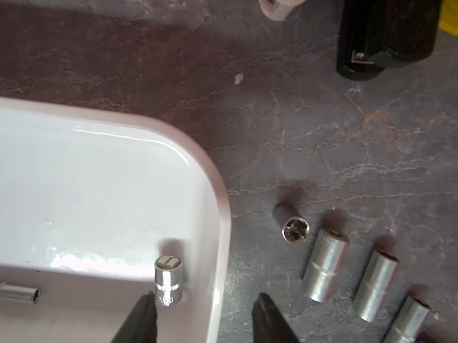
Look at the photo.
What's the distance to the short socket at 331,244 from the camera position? The short socket at 331,244 sits about 18.4 cm away.
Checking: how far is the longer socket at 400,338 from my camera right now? Estimated at 20.4 cm.
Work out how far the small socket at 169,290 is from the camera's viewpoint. The camera is 19.4 cm from the small socket at 169,290.
